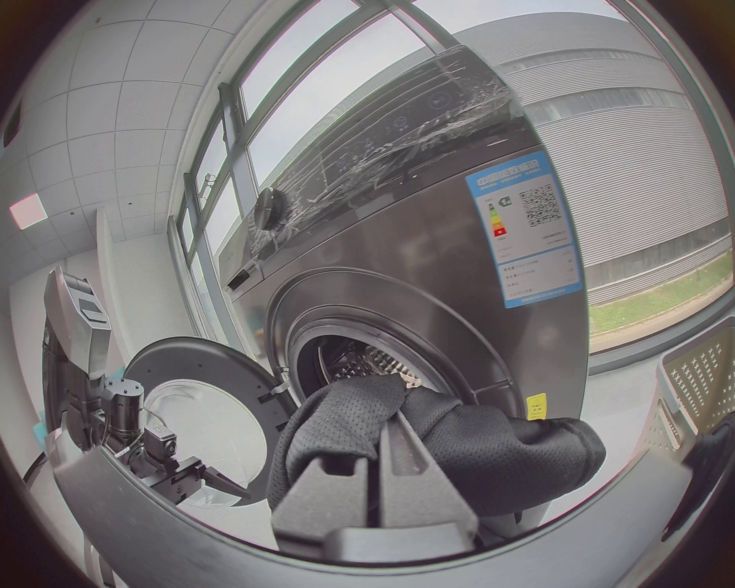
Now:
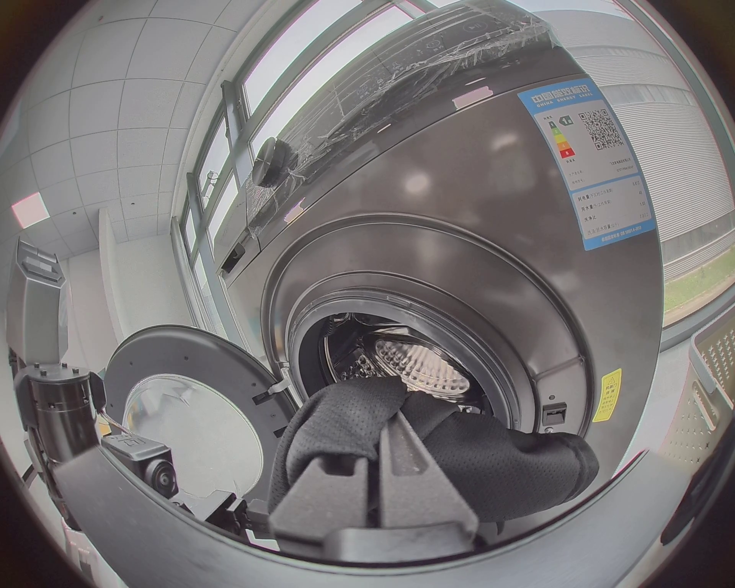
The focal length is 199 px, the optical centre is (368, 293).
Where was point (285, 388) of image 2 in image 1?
[285, 389]
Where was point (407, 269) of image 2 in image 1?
[376, 308]
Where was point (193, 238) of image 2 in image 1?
[190, 238]
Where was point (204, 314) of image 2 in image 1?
[201, 312]
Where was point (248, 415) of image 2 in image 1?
[254, 412]
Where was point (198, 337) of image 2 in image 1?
[210, 348]
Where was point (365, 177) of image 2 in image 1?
[344, 238]
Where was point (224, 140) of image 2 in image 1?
[222, 143]
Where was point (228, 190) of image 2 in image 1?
[225, 192]
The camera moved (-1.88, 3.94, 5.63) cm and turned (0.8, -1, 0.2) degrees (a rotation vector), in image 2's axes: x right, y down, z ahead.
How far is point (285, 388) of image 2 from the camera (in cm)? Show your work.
In image 1: (285, 389)
Lens distortion: too large to triangulate
Depth: about 33.5 cm
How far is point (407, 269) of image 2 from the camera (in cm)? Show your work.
In image 1: (376, 308)
Lens distortion: small
Without the rotation = (376, 308) rotated by (-0.8, 1, -0.2) degrees = (380, 311)
Disparity in y = 311 - 269 = 42 px
Pixels from centre = 311 - 293 = 18 px
Depth = (focal length * move down - pixels from centre * move ahead) / disparity = (199 * 3.94 - 18 * 5.63) / 42 = (784.06 - 101.34) / 42 = 682.72 / 42 = 16.3 cm
